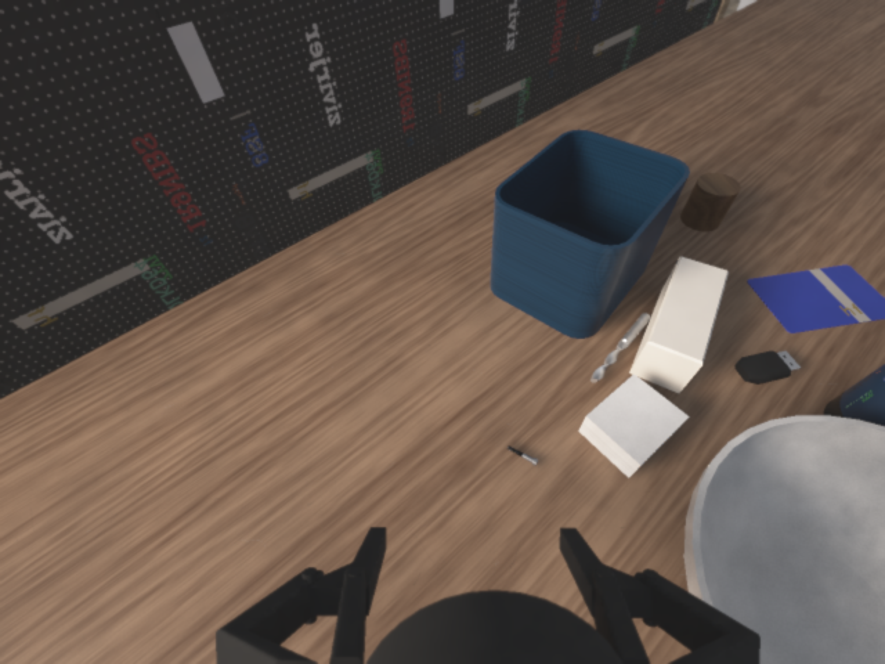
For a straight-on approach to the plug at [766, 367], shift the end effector 0.198 meters to the right and 0.057 meters up.
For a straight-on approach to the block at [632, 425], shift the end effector 0.096 meters to the right and 0.028 meters up.
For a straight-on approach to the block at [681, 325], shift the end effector 0.136 meters to the right and 0.085 meters up.
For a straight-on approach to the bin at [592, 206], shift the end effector 0.111 meters to the right and 0.182 meters up.
